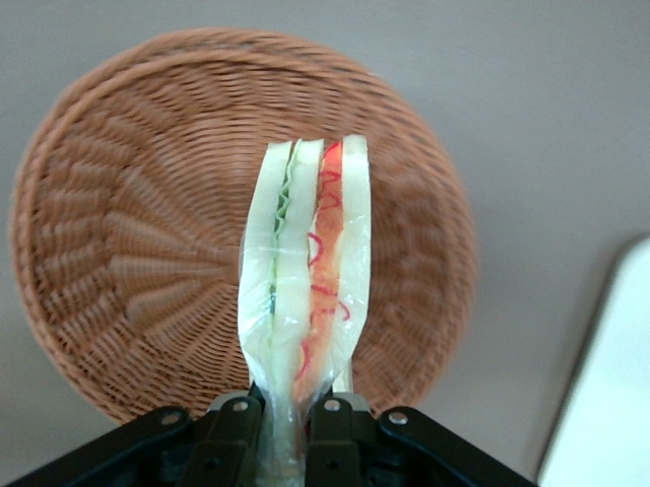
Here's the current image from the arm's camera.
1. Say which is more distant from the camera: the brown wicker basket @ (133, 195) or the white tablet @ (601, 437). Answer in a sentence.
The white tablet lies farther out.
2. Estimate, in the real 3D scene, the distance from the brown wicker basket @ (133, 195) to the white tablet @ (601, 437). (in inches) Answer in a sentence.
It's about 17.1 in.
